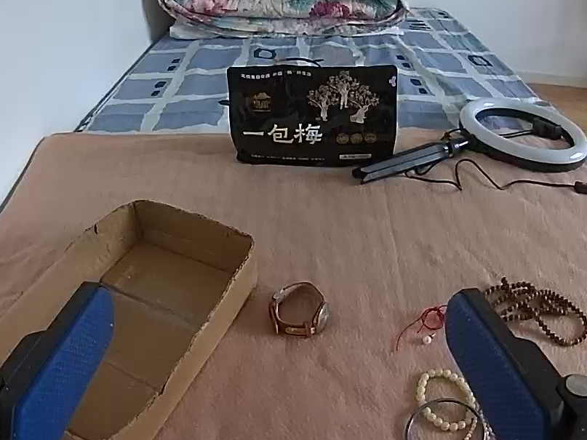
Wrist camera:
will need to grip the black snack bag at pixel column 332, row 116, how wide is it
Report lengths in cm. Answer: 14.3 cm
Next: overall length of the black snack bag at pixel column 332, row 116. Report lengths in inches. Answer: 9.2 in
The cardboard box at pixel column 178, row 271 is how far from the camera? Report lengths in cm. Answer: 47.8 cm
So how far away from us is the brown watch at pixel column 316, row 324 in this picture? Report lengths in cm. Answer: 40.4 cm
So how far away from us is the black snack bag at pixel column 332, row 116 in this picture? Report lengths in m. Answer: 0.621 m
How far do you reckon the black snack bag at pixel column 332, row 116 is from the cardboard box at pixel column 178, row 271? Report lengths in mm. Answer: 298 mm
